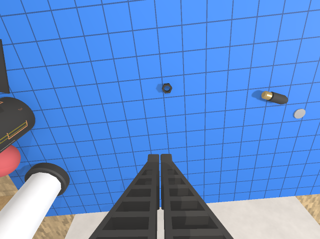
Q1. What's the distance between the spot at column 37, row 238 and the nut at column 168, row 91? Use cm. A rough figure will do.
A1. Approx. 204cm.

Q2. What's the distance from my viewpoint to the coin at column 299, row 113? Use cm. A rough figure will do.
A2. Approx. 35cm.

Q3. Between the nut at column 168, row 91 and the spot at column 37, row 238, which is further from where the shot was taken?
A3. The spot at column 37, row 238.

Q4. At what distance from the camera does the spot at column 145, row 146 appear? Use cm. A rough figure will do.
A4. Approx. 38cm.

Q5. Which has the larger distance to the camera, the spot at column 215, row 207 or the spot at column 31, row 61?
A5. The spot at column 215, row 207.

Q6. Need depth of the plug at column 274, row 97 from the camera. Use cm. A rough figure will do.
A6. Approx. 31cm.

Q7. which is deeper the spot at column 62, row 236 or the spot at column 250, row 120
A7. The spot at column 62, row 236.

